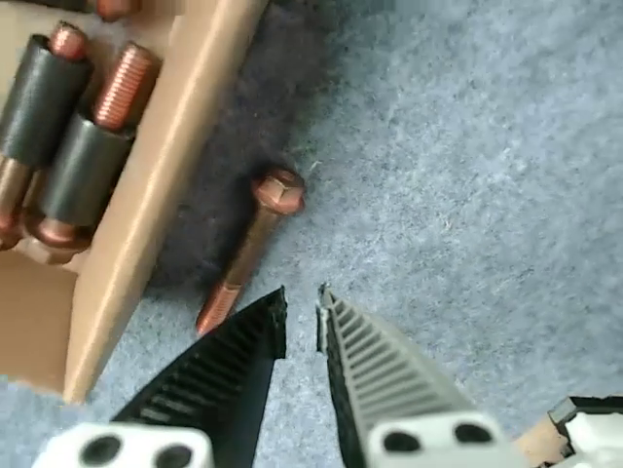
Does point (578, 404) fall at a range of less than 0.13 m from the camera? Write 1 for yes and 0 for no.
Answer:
0
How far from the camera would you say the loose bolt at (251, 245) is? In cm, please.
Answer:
It's 15.5 cm away.
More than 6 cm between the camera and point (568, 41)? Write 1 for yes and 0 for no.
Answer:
1
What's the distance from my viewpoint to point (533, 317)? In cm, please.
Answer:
Roughly 17.7 cm.
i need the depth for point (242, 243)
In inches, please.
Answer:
That's 6.2 in.
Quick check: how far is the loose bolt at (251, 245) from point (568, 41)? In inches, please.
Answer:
I get 4.7 in.
